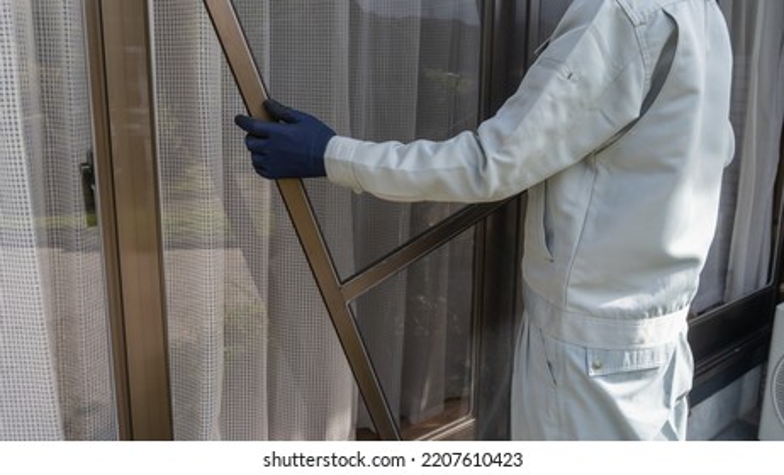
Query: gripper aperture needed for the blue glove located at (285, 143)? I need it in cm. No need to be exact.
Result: around 11 centimetres
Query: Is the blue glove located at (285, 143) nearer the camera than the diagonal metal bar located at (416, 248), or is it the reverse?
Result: the blue glove
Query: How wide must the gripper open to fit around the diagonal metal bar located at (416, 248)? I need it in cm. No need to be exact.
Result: around 4 centimetres
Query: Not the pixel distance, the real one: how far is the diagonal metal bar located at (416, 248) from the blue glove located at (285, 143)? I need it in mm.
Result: around 402 millimetres
